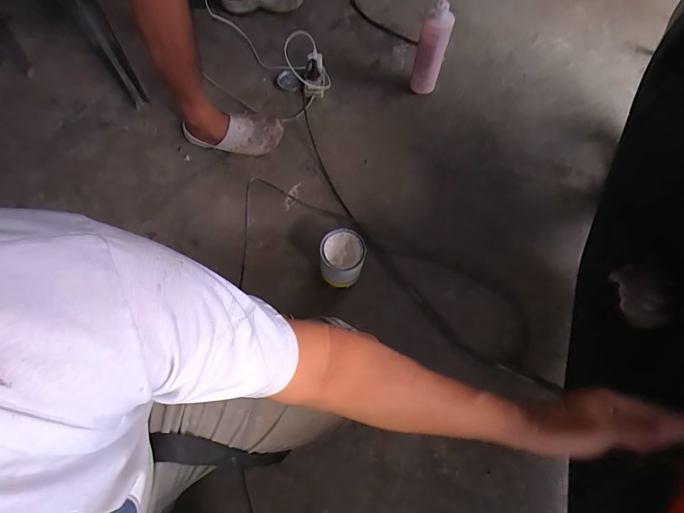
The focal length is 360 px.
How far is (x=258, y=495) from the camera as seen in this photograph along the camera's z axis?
68.7 cm

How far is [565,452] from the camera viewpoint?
0.36 m

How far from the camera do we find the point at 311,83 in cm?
102.2

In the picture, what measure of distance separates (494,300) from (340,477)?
1.719 ft

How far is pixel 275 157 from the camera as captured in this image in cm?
99.1

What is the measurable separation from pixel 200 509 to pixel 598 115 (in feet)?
4.66

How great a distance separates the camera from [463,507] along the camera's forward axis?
70.3cm

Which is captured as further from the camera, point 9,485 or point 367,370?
point 367,370

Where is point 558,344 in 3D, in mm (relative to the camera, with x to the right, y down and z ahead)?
(489, 198, 818)

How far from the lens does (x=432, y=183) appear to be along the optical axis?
1002mm

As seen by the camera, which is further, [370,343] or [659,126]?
[659,126]

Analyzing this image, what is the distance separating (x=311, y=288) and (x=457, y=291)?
354 mm

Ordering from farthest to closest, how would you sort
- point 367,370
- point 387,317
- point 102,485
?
point 387,317 → point 367,370 → point 102,485

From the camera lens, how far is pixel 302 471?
714 millimetres

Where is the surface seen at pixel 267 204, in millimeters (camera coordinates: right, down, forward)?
(-188, -130, 909)

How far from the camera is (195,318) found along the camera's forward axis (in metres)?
0.22

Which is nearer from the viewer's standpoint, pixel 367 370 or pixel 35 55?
pixel 367 370

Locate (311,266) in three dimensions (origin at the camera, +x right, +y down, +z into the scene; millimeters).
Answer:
(-71, 23, 858)

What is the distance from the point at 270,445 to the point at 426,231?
2.080 ft

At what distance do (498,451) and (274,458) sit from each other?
49.9 cm

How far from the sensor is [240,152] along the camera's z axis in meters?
0.97

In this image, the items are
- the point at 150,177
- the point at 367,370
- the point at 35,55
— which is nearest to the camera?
the point at 367,370

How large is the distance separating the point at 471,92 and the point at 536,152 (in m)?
0.27
